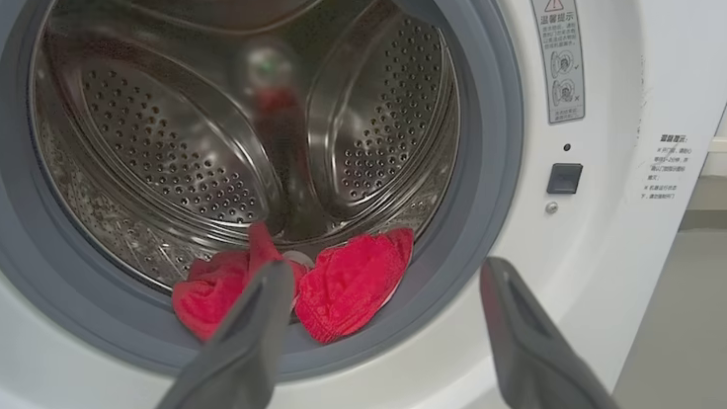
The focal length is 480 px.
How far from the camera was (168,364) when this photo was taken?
333 millimetres

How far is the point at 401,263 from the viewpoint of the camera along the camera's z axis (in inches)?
14.78

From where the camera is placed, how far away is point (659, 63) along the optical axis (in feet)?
0.832

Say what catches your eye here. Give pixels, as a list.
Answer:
- drum (395, 204)

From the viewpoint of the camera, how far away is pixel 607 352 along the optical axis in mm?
345

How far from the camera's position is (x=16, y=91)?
0.277m

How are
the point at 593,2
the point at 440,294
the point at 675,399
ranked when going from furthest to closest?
the point at 675,399
the point at 440,294
the point at 593,2

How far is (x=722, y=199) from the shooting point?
1374 mm

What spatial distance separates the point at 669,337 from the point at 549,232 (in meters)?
0.887

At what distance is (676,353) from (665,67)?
2.992ft

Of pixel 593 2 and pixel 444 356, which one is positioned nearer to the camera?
pixel 593 2

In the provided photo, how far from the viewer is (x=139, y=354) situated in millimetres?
327

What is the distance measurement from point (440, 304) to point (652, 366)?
0.752 meters

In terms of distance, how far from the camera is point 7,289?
0.299m

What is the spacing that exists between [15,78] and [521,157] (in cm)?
29.3

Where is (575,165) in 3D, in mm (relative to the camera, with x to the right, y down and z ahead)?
(133, -24, 297)

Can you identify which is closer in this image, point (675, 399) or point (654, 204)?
point (654, 204)

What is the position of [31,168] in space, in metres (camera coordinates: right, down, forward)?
(-0.208, -0.022, 0.308)
